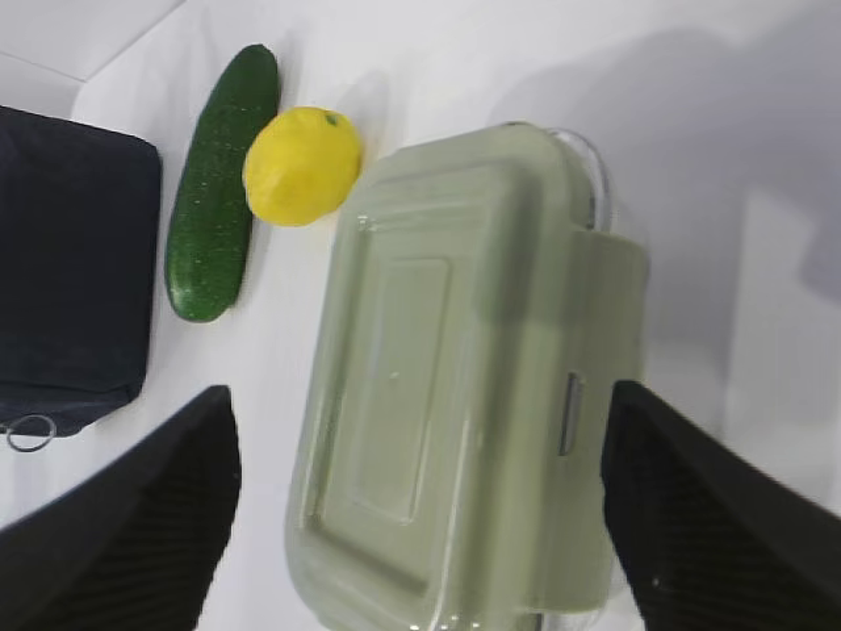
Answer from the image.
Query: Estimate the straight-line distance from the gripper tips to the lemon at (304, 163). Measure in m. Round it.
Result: Estimated at 0.19 m.
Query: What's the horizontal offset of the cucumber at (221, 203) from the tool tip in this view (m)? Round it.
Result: Just about 0.11 m to the left.
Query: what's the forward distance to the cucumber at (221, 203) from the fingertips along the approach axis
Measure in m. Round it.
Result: Around 0.26 m forward.
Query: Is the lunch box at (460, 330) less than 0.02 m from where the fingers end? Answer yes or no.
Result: No.
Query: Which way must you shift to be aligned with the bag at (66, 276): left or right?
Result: I'm going with left.
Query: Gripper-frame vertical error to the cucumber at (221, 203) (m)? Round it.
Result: It's 0.03 m down.
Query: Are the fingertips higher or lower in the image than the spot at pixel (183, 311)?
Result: In the image, the fingertips appear lower than the spot at pixel (183, 311).
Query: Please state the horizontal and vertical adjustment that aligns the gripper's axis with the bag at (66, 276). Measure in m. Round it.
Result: Go 0.24 m to the left and 0.10 m down.
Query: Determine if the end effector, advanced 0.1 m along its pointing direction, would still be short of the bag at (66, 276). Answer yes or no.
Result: Yes.
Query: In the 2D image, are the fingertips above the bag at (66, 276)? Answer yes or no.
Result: No.
